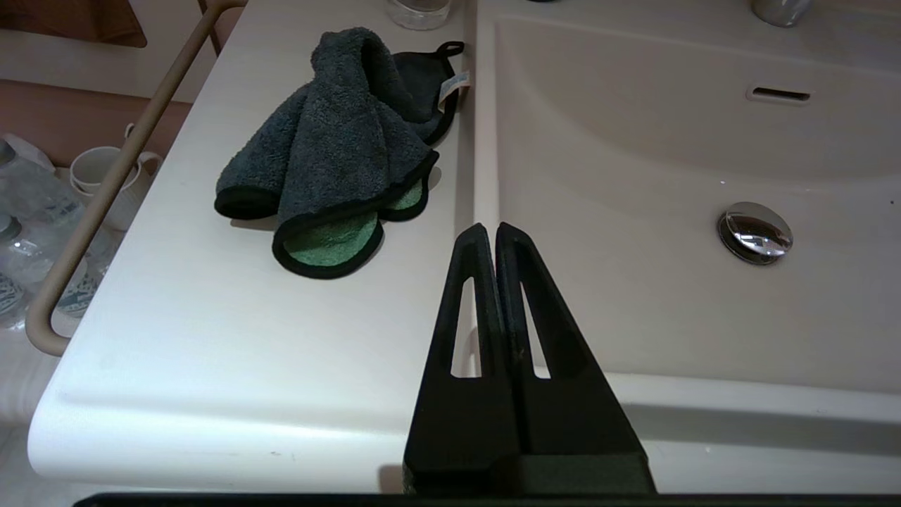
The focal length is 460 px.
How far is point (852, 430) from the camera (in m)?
0.242
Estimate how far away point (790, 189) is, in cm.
47.3
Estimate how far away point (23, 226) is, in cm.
59.0
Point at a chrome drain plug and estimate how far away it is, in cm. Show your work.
Location: (755, 233)
Opposite edges: (726, 210), (782, 255)
Apparent span = √((782 - 726)² + (255 - 210)²) = 72 px
Physical span ≈ 6.3 cm
Depth = focal length × physical span / apparent span = 460 × 6.3 / 72 = 40.2 cm
